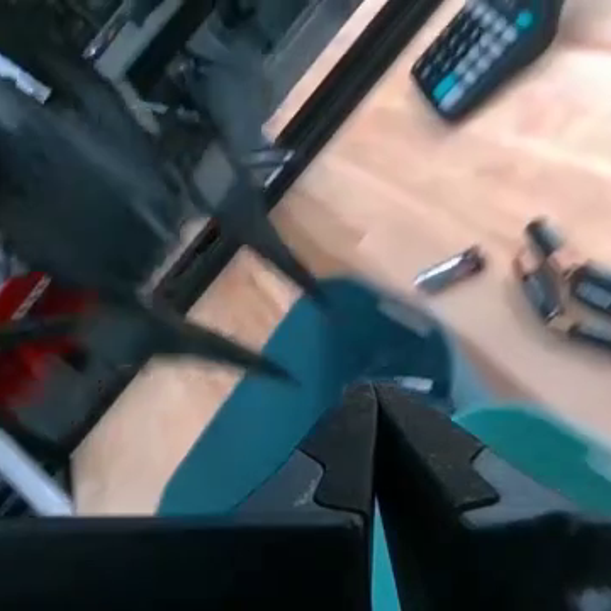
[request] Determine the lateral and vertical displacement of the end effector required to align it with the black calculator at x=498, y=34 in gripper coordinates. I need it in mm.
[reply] right 130 millimetres, up 107 millimetres
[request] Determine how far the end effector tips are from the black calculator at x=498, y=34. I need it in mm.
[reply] 438 millimetres
